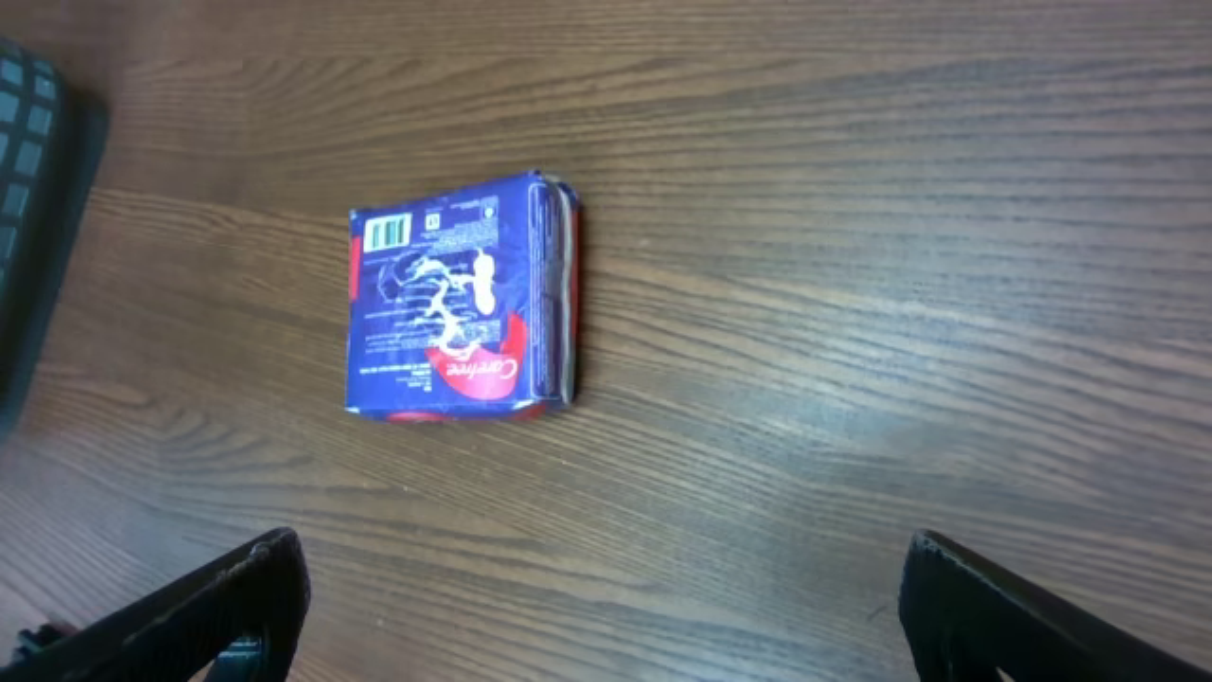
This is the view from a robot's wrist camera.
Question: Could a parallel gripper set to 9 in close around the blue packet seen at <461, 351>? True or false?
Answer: True.

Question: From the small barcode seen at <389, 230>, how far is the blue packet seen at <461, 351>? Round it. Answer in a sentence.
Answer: Between the small barcode seen at <389, 230> and the blue packet seen at <461, 351>, the distance is 9 cm.

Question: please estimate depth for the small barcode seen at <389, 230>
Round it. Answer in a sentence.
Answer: Along the camera's viewing axis, the small barcode seen at <389, 230> is 34 cm out.

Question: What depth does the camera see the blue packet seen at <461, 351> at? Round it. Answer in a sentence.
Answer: From the viewpoint of this photo, the blue packet seen at <461, 351> is 31 cm away.

